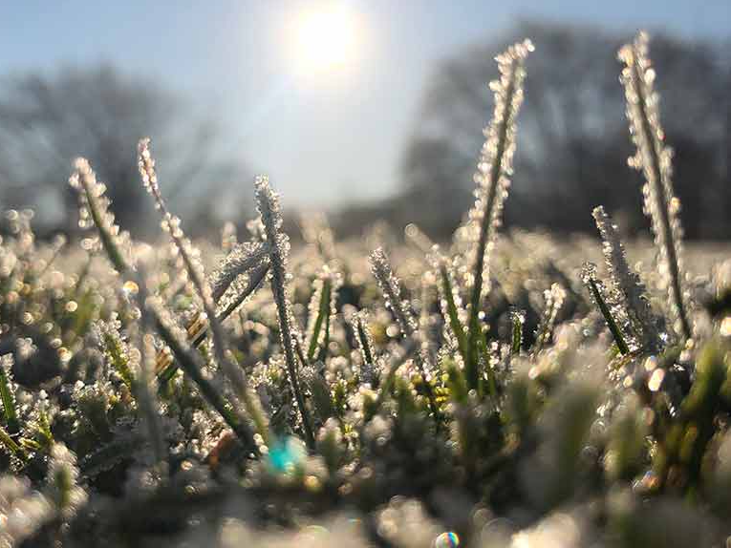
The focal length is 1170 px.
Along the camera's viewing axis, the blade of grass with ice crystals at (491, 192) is 16 centimetres out.
